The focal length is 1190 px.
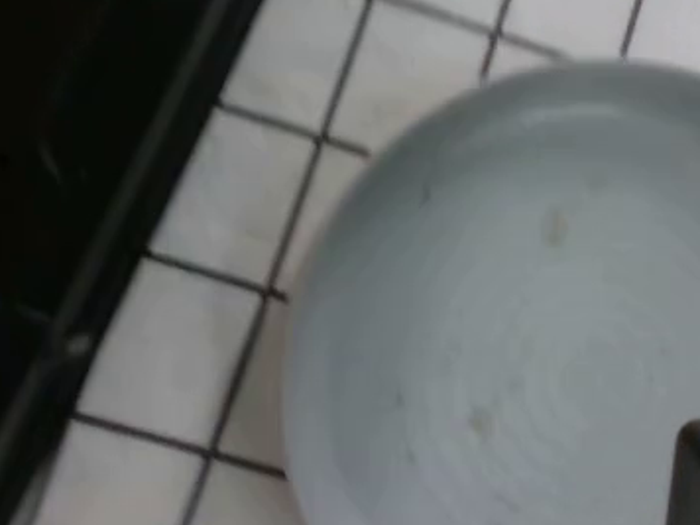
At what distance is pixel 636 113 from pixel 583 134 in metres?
0.016

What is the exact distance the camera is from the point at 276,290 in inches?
13.17

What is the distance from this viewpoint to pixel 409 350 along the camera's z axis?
337mm

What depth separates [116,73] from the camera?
1.079 feet

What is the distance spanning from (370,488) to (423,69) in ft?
0.393

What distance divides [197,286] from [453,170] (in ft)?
0.261

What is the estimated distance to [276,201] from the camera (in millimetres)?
337

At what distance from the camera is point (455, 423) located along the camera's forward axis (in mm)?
338

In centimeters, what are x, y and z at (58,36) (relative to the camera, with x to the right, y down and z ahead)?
(-8.0, -6.2, 32.5)

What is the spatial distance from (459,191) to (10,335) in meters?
0.129

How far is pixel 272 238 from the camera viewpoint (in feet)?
1.103

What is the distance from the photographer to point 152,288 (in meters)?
0.328

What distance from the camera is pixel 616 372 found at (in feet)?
1.139

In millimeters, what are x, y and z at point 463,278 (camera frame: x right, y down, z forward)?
(32, 5, 342)
